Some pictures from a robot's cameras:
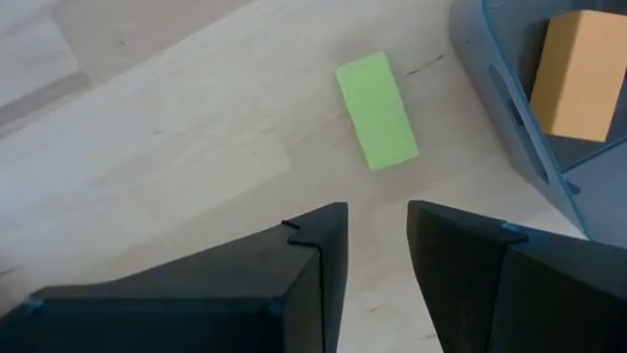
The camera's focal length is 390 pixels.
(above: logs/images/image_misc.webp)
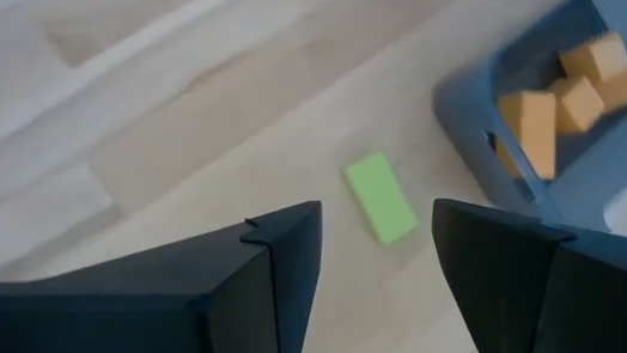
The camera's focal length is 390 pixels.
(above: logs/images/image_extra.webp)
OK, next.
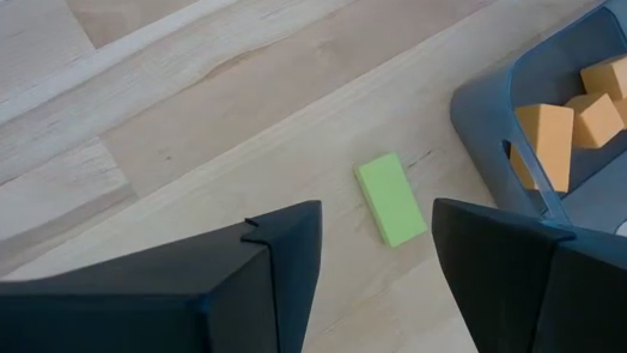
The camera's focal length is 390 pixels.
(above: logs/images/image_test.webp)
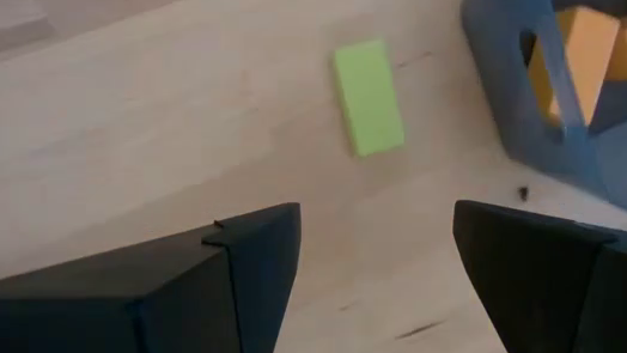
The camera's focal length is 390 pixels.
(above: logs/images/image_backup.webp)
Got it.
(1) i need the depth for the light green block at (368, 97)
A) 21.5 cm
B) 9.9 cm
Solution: A
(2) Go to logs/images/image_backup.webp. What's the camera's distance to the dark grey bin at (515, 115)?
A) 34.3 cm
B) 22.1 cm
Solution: B
